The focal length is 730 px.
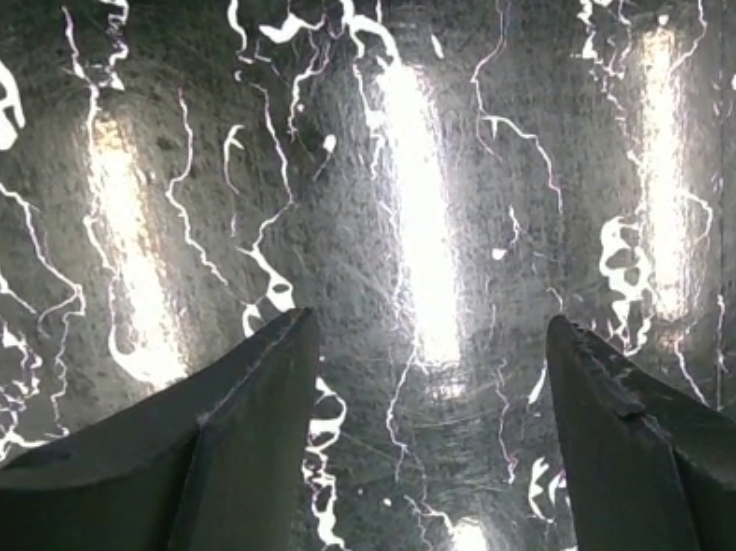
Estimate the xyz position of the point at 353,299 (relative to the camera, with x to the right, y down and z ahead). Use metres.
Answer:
(-0.006, 0.010, 0.325)

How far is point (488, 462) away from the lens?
1.183ft

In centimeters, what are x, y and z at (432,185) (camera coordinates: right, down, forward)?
(2.8, -3.9, 31.3)

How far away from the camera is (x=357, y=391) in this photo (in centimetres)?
33.9

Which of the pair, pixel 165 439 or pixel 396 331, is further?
pixel 396 331

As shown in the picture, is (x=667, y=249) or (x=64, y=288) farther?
(x=667, y=249)

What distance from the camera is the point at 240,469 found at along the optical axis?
99mm

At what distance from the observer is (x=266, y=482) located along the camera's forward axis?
0.371 feet

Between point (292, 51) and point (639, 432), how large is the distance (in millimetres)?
239

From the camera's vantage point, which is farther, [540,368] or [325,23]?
[540,368]

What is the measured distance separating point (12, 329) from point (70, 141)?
0.267 feet

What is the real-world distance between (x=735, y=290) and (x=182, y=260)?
0.865ft

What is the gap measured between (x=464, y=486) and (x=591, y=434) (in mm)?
267

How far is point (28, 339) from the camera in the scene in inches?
12.26

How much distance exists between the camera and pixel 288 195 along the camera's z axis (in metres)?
0.306

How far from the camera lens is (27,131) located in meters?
0.286

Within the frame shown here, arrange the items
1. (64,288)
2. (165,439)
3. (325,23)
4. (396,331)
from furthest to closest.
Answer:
(396,331)
(64,288)
(325,23)
(165,439)

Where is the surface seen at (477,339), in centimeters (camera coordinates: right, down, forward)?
(5.1, 2.9, 33.9)

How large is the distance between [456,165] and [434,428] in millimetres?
127

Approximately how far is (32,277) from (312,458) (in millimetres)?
144

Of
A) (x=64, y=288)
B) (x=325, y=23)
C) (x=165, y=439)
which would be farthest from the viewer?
(x=64, y=288)

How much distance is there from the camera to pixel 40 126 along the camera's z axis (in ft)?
0.939

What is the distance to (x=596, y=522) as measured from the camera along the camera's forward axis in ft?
0.350
